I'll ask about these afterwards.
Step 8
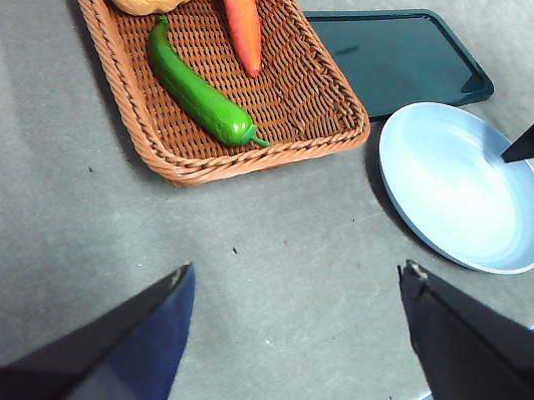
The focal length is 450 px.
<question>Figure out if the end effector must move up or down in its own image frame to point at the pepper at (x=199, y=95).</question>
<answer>Up</answer>
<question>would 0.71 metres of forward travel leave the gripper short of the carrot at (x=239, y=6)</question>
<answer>No</answer>
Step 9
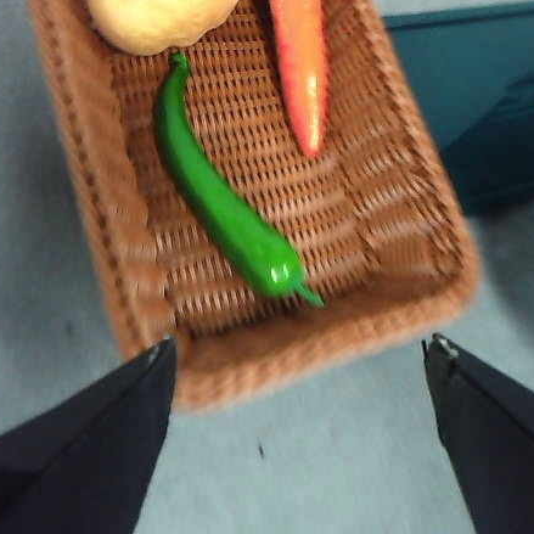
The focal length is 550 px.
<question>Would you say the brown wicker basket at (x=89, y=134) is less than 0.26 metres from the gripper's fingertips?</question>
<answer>Yes</answer>
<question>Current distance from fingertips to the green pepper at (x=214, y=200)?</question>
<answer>0.181 metres</answer>
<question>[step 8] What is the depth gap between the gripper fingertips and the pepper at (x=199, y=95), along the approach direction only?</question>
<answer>0.249 metres</answer>
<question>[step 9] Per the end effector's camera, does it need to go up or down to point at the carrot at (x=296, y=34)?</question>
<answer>Up</answer>
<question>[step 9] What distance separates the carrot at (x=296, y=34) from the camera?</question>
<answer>0.338 metres</answer>
